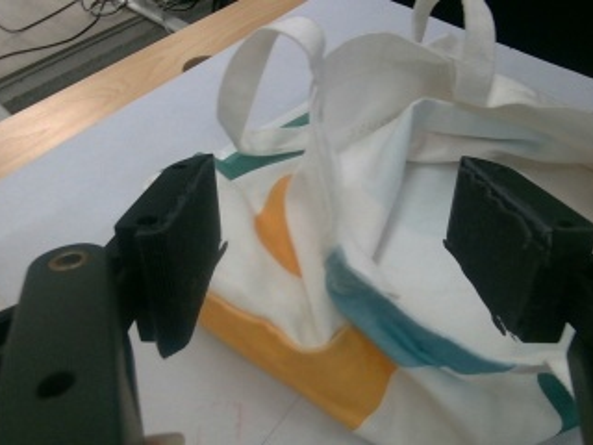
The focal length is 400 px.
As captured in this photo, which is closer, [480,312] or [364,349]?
[364,349]

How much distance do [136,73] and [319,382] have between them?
0.409 metres

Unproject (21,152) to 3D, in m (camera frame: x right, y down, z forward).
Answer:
(-0.258, -0.065, 0.384)

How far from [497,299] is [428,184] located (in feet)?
0.849

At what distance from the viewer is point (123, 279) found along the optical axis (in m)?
0.078

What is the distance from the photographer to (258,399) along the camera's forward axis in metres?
0.239

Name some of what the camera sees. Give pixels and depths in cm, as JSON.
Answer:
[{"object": "cloth bag", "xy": [434, 186], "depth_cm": 33.3}]

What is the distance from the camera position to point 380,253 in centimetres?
29.4

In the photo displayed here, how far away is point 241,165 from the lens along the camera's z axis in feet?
1.102

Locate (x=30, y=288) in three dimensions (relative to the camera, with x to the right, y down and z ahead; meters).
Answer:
(-0.045, 0.011, 0.069)

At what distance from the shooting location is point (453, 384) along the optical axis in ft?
0.653

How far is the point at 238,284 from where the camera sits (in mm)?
215

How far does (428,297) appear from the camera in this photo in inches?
10.70

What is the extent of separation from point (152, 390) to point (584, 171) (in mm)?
372

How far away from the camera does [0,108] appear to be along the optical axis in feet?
4.384

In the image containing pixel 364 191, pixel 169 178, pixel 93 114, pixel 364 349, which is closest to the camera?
pixel 169 178

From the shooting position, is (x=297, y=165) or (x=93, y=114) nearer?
(x=297, y=165)

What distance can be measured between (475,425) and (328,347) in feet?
0.282
